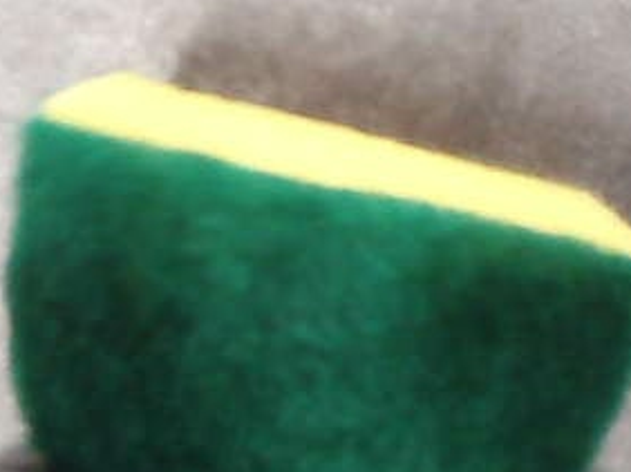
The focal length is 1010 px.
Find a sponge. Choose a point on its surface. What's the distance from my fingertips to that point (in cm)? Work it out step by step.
Where the fingertips would meet: at (287, 457), depth ~ 13.4 cm
Sponge: at (327, 356), depth ~ 10.5 cm
Ahead = object depth - fingertip depth = 10.5 - 13.4 = -2.9 cm
Right of the fingertips ~ 0.4 cm
Down from the fingertips ~ -1.6 cm
Straight-line distance = sqrt(ahead**2 + right**2 + down**2) = sqrt((-2.9)**2 + 0.4**2 + (-1.6)**2) = 3.3 cm
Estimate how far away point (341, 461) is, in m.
0.108
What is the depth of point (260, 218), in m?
0.103
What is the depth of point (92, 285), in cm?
10.7
